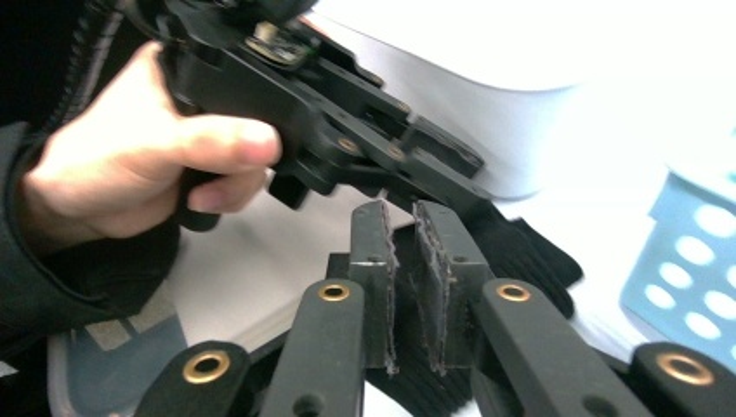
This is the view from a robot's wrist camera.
1. How far apart are the point at (x=96, y=256) and the point at (x=415, y=183) in real space, point to point?
Between the point at (x=96, y=256) and the point at (x=415, y=183), the distance is 169 mm.
2. depth of the point at (x=240, y=155)
The point at (x=240, y=155) lies at roughly 134 mm from the camera.
3. Is the point at (x=313, y=70) further back in the scene than the point at (x=660, y=240)?
Yes.
4. For this image, determine the depth of the point at (x=648, y=105).
From the look of it, the point at (x=648, y=105) is 264 mm from the camera.
5. Which is nearer to the camera, would you say: the point at (x=415, y=183) or the point at (x=96, y=256)?
Out of the point at (x=415, y=183) and the point at (x=96, y=256), closest to the camera is the point at (x=415, y=183).
6. I'd like the distance from the camera to the point at (x=68, y=258).
The z-distance from the camera to the point at (x=68, y=258) is 188 mm.
